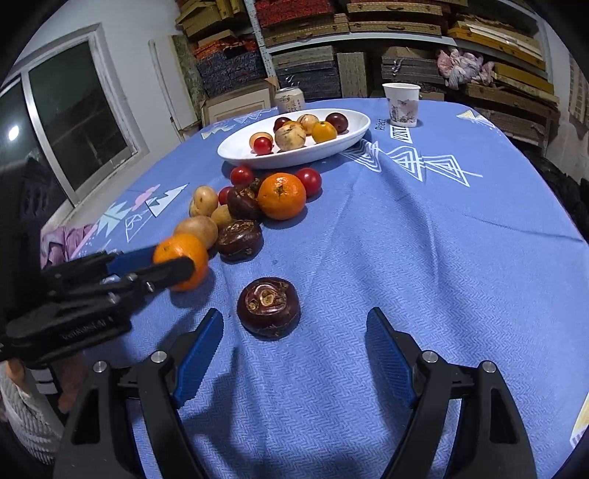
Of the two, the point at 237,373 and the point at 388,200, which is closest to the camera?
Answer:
The point at 237,373.
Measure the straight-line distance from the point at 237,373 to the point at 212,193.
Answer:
19.0cm.
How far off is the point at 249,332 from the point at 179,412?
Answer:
7.8cm.
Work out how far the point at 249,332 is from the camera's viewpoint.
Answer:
14.3cm.
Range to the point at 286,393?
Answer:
11.1cm.
